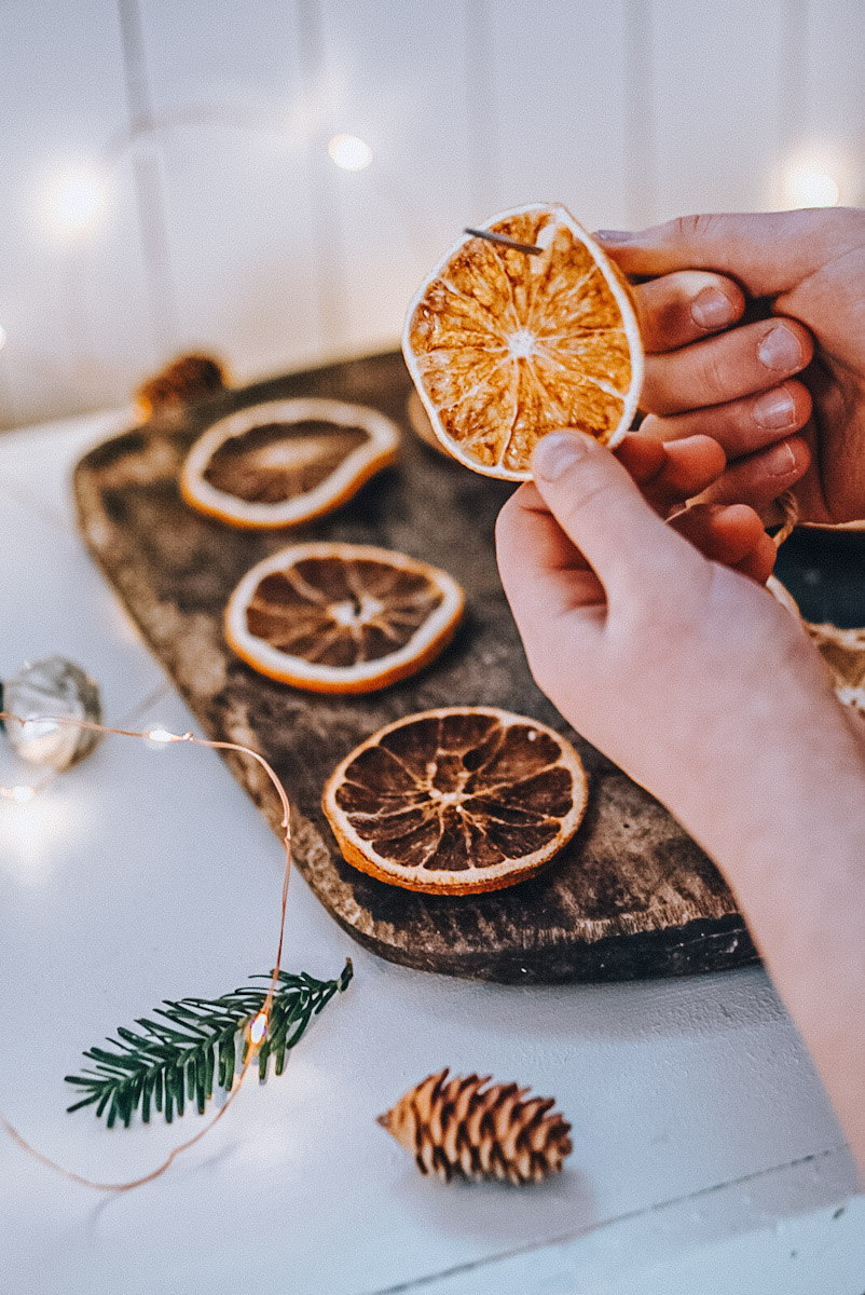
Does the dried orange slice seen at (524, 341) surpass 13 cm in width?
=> no
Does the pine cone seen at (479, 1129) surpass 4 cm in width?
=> no
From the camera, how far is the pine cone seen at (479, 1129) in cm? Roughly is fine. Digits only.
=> 42
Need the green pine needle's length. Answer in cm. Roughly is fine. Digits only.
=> 8
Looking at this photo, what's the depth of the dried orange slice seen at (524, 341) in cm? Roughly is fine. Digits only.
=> 47
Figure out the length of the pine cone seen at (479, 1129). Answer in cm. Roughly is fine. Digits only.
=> 5
